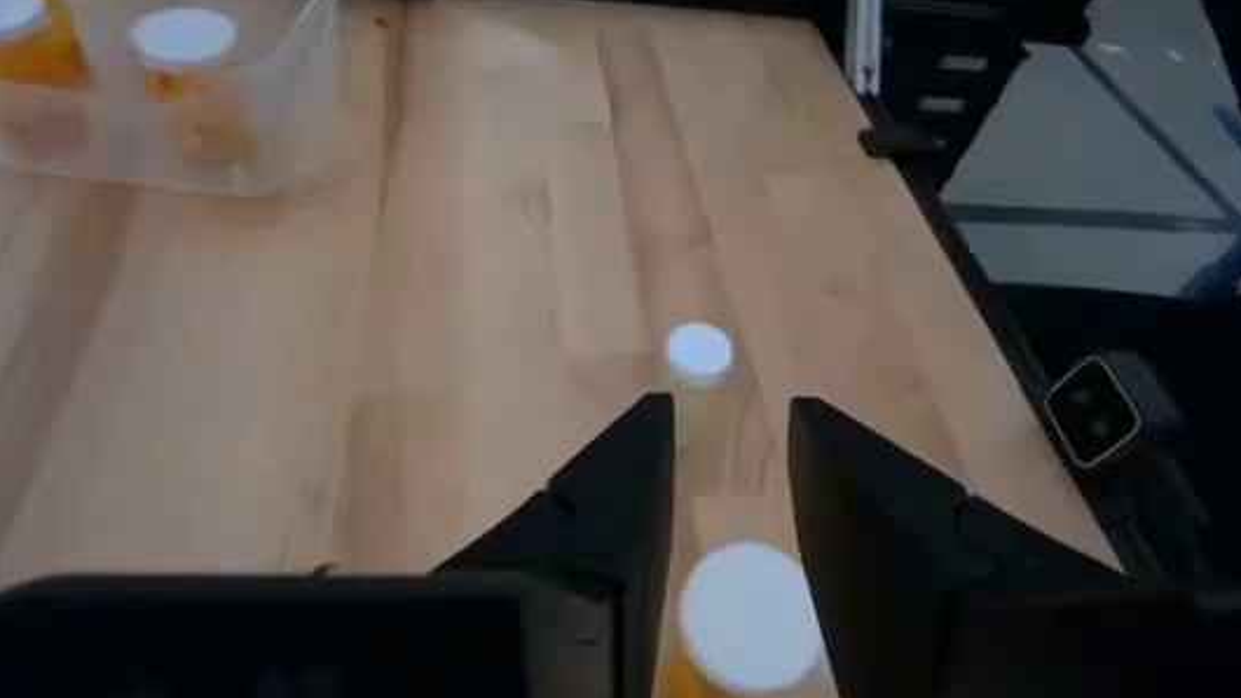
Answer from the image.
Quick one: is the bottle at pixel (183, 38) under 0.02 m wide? no
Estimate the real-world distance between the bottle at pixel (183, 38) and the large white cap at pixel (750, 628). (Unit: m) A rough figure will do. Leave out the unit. 0.37
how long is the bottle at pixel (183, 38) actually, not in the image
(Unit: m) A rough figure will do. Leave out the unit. 0.08
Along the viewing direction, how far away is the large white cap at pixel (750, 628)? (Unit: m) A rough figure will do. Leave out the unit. 0.24
